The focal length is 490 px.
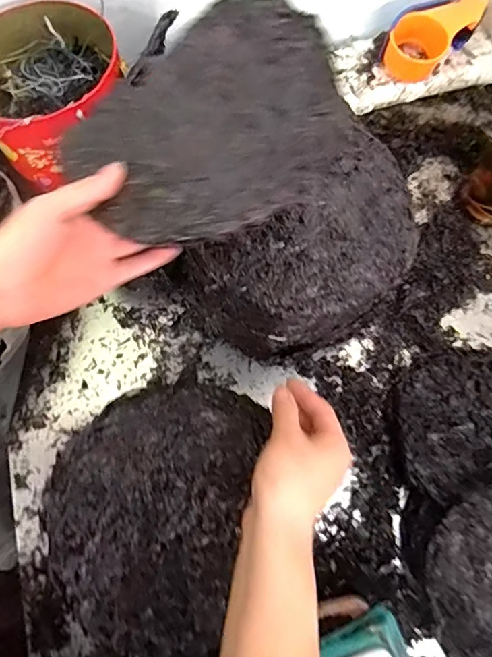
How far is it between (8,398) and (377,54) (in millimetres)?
679

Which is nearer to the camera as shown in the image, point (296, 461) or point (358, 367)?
point (296, 461)

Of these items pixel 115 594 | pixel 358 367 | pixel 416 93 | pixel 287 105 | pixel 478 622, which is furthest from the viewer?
pixel 416 93

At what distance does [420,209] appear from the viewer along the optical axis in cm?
66.8

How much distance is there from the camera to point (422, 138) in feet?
2.261

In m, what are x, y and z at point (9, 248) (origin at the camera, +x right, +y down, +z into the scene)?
(-0.144, -0.049, 0.290)

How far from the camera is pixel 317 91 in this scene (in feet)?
0.999

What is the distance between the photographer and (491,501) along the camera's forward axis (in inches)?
19.33

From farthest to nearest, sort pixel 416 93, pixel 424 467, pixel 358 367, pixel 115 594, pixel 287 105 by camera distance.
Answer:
pixel 416 93 → pixel 358 367 → pixel 424 467 → pixel 115 594 → pixel 287 105

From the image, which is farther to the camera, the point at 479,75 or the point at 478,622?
the point at 479,75

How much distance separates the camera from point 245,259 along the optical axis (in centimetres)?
41.9

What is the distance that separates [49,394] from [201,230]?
381 millimetres

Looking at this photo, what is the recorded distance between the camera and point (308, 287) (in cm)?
41.3

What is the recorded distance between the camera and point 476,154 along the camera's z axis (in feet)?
2.222

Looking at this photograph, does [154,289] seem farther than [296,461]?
Yes

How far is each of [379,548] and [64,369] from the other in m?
0.413

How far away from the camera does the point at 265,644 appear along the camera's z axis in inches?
10.41

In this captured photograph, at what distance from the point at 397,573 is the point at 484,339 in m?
0.294

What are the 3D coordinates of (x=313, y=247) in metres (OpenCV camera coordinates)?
(0.058, -0.070, 0.421)

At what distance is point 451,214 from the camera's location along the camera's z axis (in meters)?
0.659

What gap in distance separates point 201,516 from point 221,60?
0.354 meters

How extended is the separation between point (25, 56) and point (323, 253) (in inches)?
16.83

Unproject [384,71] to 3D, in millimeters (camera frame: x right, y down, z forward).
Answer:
(198, -368, 683)
